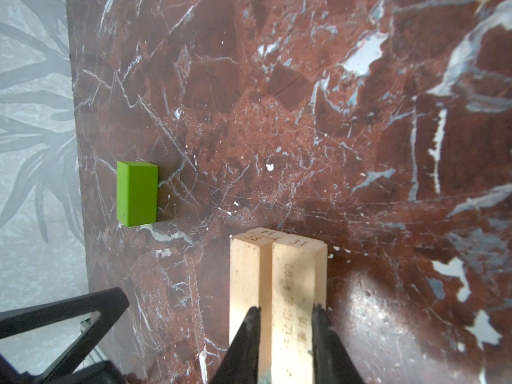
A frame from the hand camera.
Input: After rotating the picture half a turn, is the pale block at (298, 253) on the left or right of the lime-green bar? Answer in JSON.
Output: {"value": "left"}
Input: Which direction, right or left as seen by the camera, moves the lime-green bar horizontally farther from the pale block at (298, 253)? Answer in JSON.
Output: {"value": "left"}
Input: Someone ordered these by distance from the lens, farthest first: the pale block at (298, 253), then the lime-green bar. Is that correct or wrong? Answer in JSON.
Output: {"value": "wrong"}
Input: Subtracting the camera distance of the pale block at (298, 253) from that of the lime-green bar, is the result positive or negative? Answer in JSON.
Output: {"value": "positive"}
